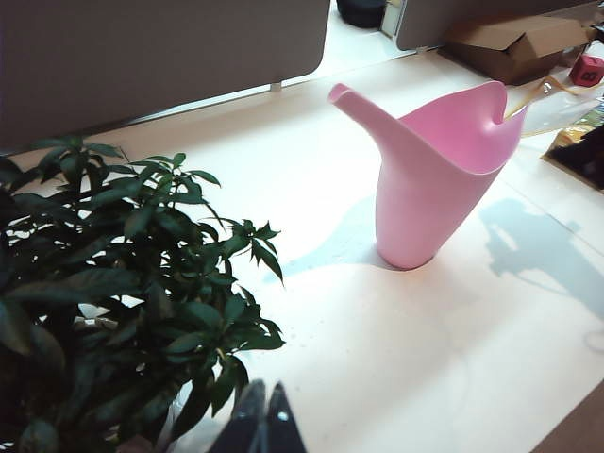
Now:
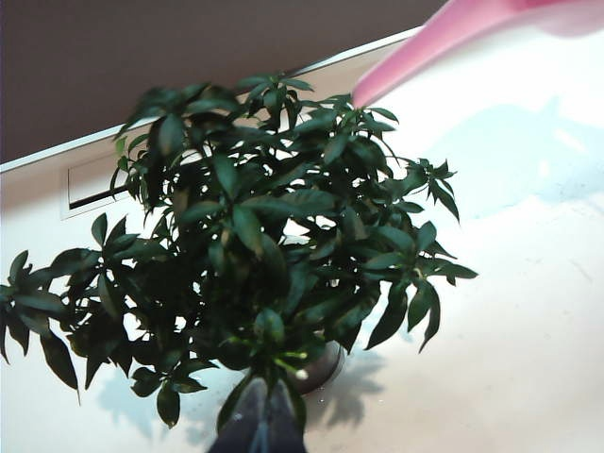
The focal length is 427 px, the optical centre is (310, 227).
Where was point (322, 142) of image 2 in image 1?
[124, 214]
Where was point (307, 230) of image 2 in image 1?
[107, 310]
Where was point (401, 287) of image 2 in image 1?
[206, 368]
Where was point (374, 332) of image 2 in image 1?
[177, 423]
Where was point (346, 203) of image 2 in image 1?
[153, 278]
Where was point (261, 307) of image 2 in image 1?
[34, 416]
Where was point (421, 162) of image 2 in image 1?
[245, 223]
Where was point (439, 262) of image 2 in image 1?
[250, 334]
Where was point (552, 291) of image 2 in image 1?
[374, 334]
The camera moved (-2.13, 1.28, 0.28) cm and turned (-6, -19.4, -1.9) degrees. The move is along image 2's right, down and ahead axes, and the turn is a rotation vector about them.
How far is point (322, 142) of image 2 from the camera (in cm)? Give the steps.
In image 1: (124, 214)
Lens distortion: small
Corrected for the turn = (124, 214) rotated by (6, 19.4, 1.9) degrees = (280, 168)
Shift in x = 280 - 322 = -42 px
Pixels from centre = 280 - 310 = -30 px
Depth = (focal length * move right - pixels from centre * move ahead) / shift = (427 * (-2.13) - (-30) * 0.28) / (-42) = (-909.51 - (-8.4)) / (-42) = -901.11 / (-42) = 21.5 cm
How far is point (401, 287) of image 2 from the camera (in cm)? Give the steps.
In image 1: (206, 368)
Lens distortion: small
Corrected for the turn = (206, 368) rotated by (6, 19.4, 1.9) degrees = (350, 316)
Shift in x = 350 - 401 = -51 px
Pixels from centre = 350 - 310 = 40 px
Depth = (focal length * move right - pixels from centre * move ahead) / shift = (427 * (-2.13) - 40 * 0.28) / (-51) = (-909.51 - 11.2) / (-51) = -920.71 / (-51) = 18.1 cm
